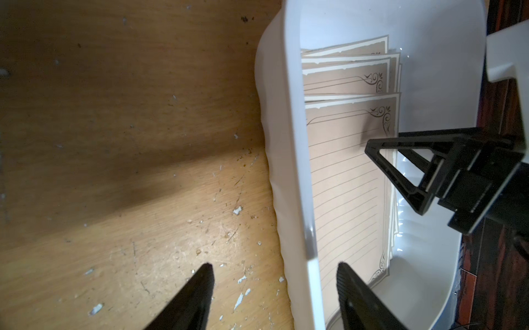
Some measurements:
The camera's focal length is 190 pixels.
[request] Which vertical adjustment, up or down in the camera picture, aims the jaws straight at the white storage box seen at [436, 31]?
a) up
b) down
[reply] a) up
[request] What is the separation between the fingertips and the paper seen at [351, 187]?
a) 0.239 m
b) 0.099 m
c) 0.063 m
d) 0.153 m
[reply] d) 0.153 m
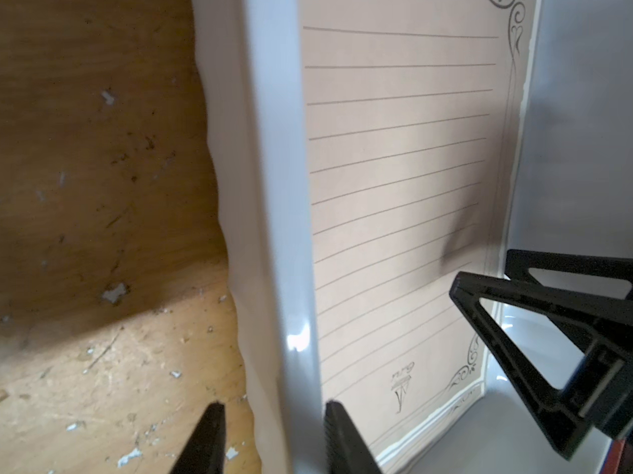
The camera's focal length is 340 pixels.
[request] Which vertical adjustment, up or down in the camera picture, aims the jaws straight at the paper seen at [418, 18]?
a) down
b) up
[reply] b) up
